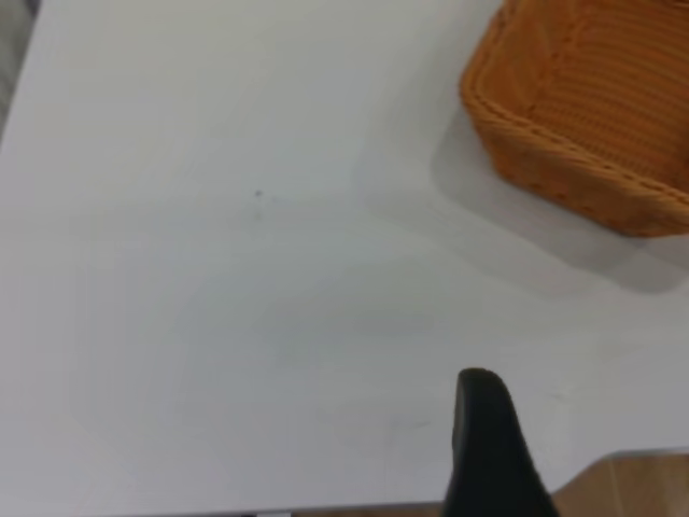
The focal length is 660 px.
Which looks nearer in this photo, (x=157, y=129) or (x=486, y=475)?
(x=486, y=475)

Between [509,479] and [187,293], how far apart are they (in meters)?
0.40

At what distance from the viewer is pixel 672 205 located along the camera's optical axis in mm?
375

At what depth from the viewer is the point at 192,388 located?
435mm

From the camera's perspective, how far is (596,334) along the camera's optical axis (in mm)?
440

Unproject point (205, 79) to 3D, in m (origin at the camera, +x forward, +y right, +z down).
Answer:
(0.559, -0.124, -0.158)

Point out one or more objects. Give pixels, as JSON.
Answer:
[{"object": "brown floor", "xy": [635, 485]}]

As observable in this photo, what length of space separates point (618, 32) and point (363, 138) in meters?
0.22

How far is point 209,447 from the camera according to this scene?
417 mm

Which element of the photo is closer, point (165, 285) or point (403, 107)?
point (165, 285)

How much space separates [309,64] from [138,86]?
5.69 inches

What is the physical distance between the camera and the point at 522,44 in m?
0.48

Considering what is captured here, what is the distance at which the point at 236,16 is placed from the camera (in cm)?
58.9

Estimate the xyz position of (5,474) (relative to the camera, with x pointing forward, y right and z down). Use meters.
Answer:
(0.418, -0.217, 0.131)

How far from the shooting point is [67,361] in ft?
1.48

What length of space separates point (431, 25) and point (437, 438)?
0.36 m

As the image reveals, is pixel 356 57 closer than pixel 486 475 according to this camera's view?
No

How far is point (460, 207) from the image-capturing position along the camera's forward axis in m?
0.49
